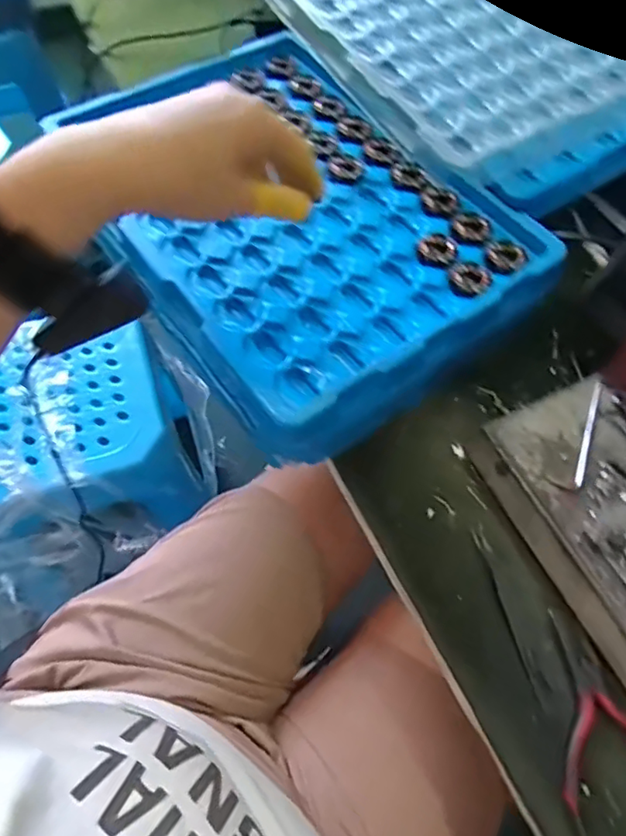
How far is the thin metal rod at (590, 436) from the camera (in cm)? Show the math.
Endpoints: (600, 380), (576, 489)
Actual size ~ 7.5 cm
Apparent size = sqrt((600 - 576)**2 + (489 - 380)**2) = 112 px
Focal length ~ 550 px
Distance from the camera = focal length * actual size / apparent size = 550 * 7.5 / 112 = 36.8 cm
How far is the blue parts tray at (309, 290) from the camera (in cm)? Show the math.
Endpoints: (159, 79), (414, 405)
Actual size ~ 35.0 cm
Apparent size = sqrt((414 - 159)**2 + (405 - 79)**2) = 414 px
Distance from the camera = focal length * actual size / apparent size = 550 * 35.0 / 414 = 46.5 cm
